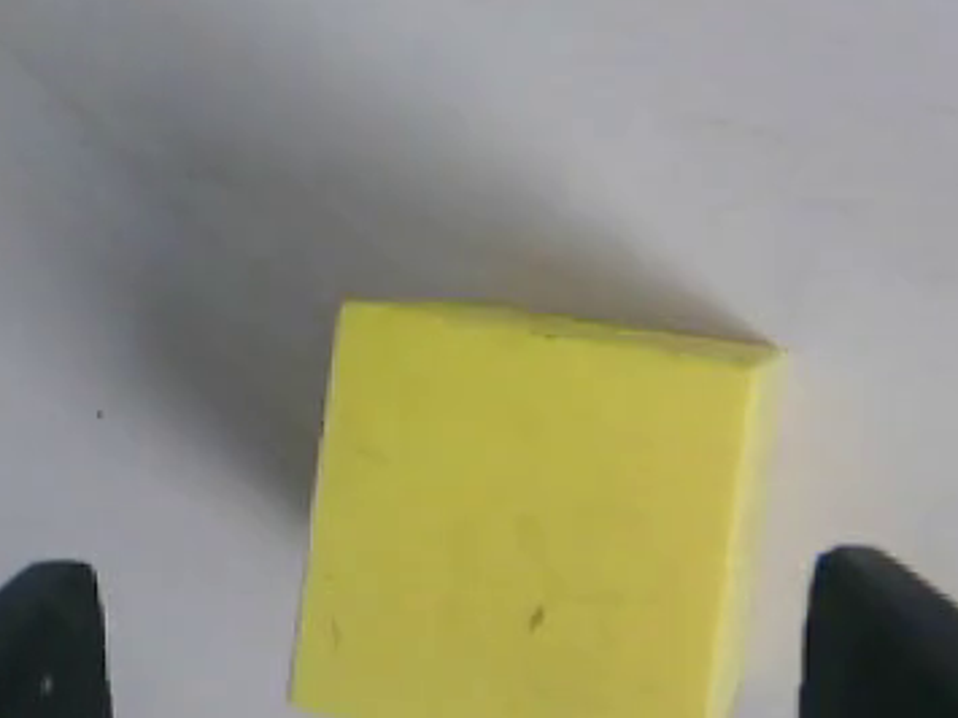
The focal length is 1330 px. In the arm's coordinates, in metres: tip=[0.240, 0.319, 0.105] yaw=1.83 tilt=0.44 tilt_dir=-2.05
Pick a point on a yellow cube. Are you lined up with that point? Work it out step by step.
Yellow cube: pixel (541, 481)
Spot straight below the gripper: (595, 505)
Offset right in the picture ≈ -0.007 m
Offset up in the picture ≈ 0.003 m
Picture right, in the arm's axes = (cos(yaw), sin(yaw)) = (cos(1.83), sin(1.83)) = (-0.256, 0.967)
Picture up, in the arm's axes = (-sin(yaw), cos(yaw)) = (-0.967, -0.256)
Move = offset right × picture right + offset up × picture up = -0.007 × (-0.256, 0.967) + 0.003 × (-0.967, -0.256) = (-0.001, -0.008) m
Goal = tip + move = (0.240, 0.319) + (-0.001, -0.008) = (0.239, 0.311) m
Distance to move = √((-0.001)² + (-0.008)²) = 0.008 m
Lined up (within 0.02 m)? 0.008 < 0.02, so yes
